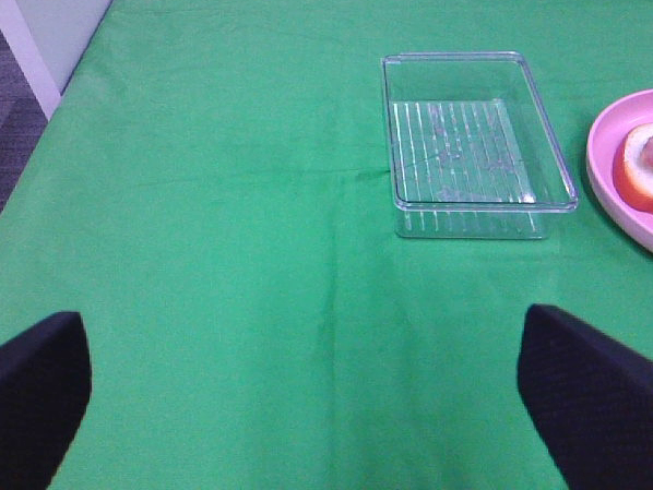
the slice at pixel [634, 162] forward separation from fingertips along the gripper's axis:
33.3cm.
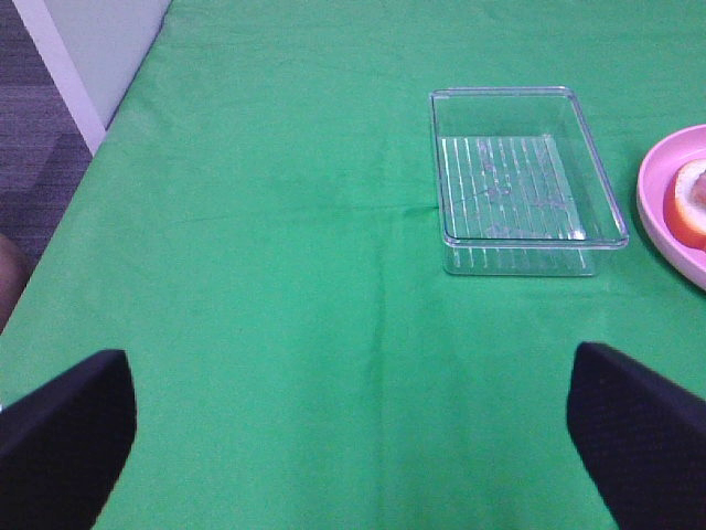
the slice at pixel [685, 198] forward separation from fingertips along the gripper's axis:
33.3cm.
